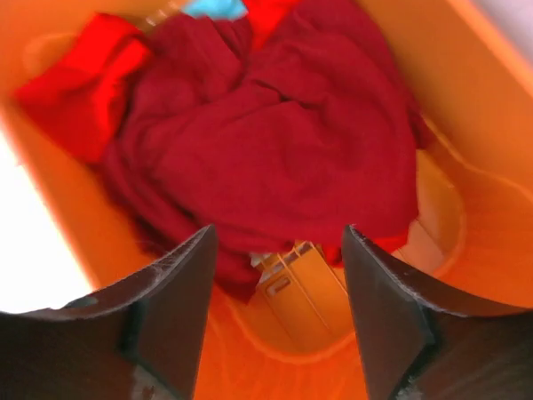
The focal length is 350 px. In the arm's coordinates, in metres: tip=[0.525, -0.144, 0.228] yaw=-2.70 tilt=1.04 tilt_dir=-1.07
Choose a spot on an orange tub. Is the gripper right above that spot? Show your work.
Orange tub: pixel (490, 231)
Spot straight below the gripper: (295, 241)
Offset right in the picture ≈ 0.154 m
Offset up in the picture ≈ 0.007 m
Picture right, in the arm's axes = (cos(yaw), sin(yaw)) = (cos(-2.70), sin(-2.70)) = (-0.904, -0.427)
Picture up, in the arm's axes = (-sin(yaw), cos(yaw)) = (0.427, -0.904)
Move = offset right * picture right + offset up * picture up = 0.154 * (-0.904, -0.427) + 0.007 * (0.427, -0.904) = (-0.136, -0.072) m
Target = tip + move = (0.525, -0.144) + (-0.136, -0.072) = (0.389, -0.216) m
Distance to move = sqrt((-0.136)^2 + (-0.072)^2) = 0.154 m
Lined up (within 0.02 m)? 0.154 >= 0.02, so no
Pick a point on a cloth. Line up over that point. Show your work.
Cloth: pixel (75, 101)
Spot straight below the gripper: (295, 241)
Offset right in the picture ≈ -0.163 m
Offset up in the picture ≈ 0.104 m
Picture right, in the arm's axes = (cos(yaw), sin(yaw)) = (cos(-2.70), sin(-2.70)) = (-0.904, -0.427)
Picture up, in the arm's axes = (-sin(yaw), cos(yaw)) = (0.427, -0.904)
Move = offset right * picture right + offset up * picture up = -0.163 * (-0.904, -0.427) + 0.104 * (0.427, -0.904) = (0.192, -0.024) m
Target = tip + move = (0.525, -0.144) + (0.192, -0.024) = (0.717, -0.168) m
Distance to move = sqrt(0.192^2 + (-0.024)^2) = 0.193 m
Lined up to begin with (within 0.02 m)? 0.193 >= 0.02, so no
